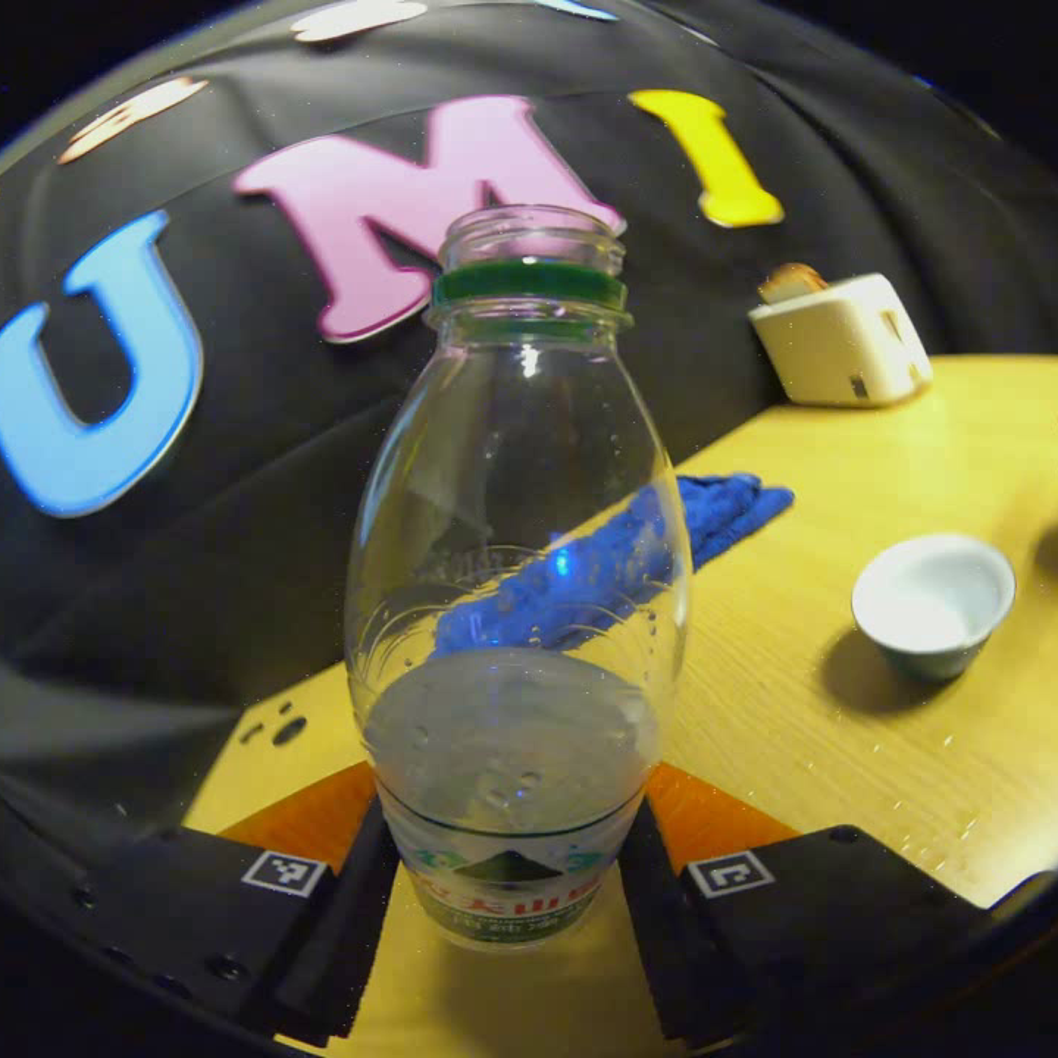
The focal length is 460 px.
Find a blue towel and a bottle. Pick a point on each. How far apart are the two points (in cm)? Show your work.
Blue towel: pixel (573, 589), depth ≈ 7.2 cm
Bottle: pixel (520, 563), depth ≈ 7.2 cm
Offset in the image plane ≈ 1.0 cm
Depth offset = 7.2 - 7.2 = 0.0 cm
Distance = √(offset in the image plane² + depth offset²) = √(1.0² + 0.0²) = 1.0 cm
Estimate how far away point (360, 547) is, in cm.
8.1
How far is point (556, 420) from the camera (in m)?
0.07
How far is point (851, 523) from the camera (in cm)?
27.3
